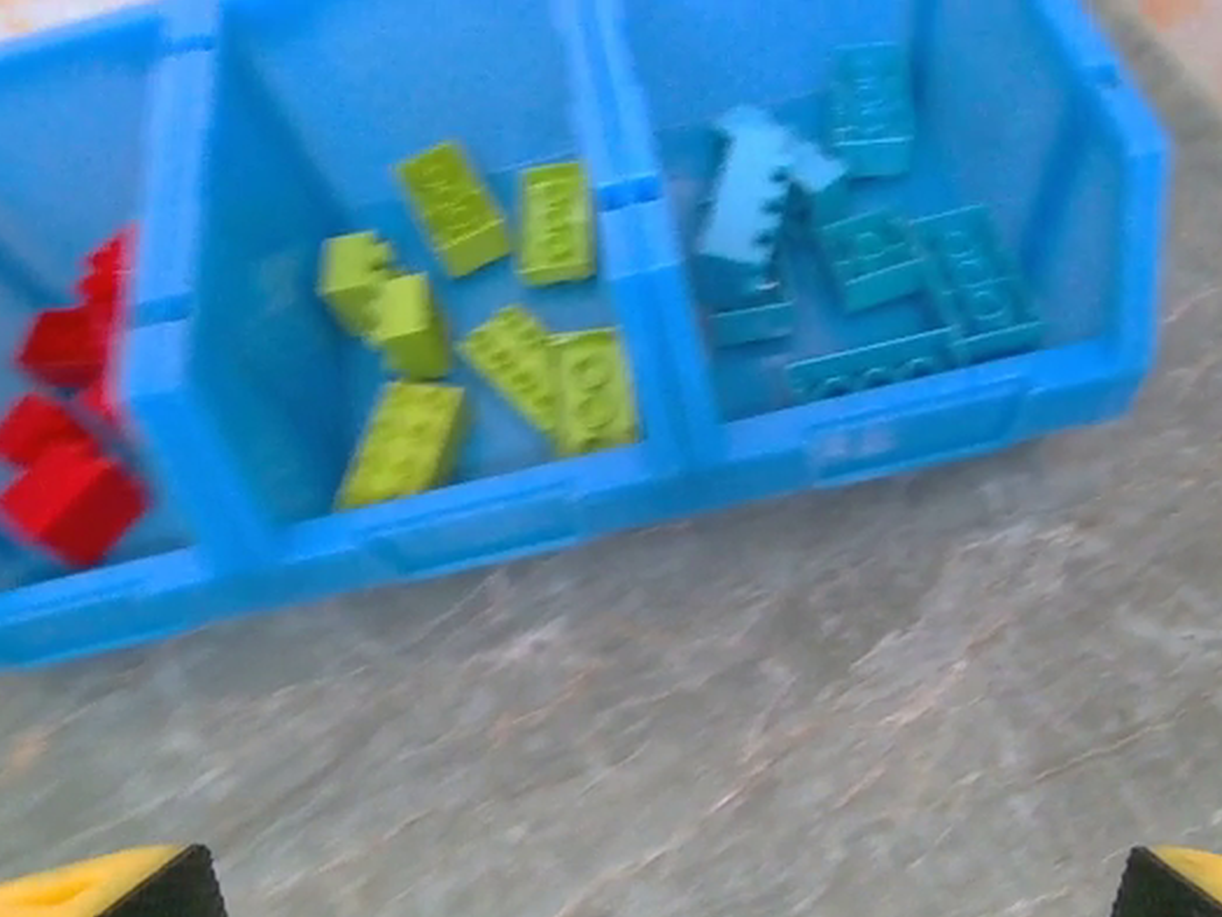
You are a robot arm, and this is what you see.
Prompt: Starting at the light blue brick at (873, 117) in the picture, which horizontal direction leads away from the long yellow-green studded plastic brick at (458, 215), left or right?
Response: right

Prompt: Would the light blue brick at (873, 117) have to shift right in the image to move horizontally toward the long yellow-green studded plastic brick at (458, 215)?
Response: no

